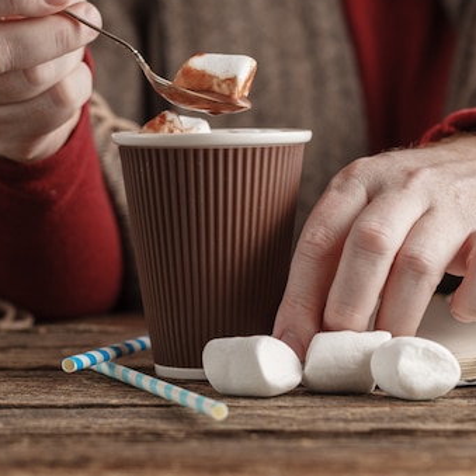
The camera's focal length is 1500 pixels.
### Determine the length of the ribbed paper cup at <211, 233>. Round it. Don't use digits.
Eleven centimetres.

### Checking: how far is the ribbed paper cup at <211, 233> from my camera right now? Round it. Don't use digits.
Sixty-six centimetres.

### Can you measure the blue striped straw at <164, 389> to the ribbed paper cup at <211, 233>? Round it. Don't use digits.
Eight centimetres.

### Find the distance between the blue striped straw at <164, 389> and the camera. Round it. Don't use digits.
Sixty-two centimetres.

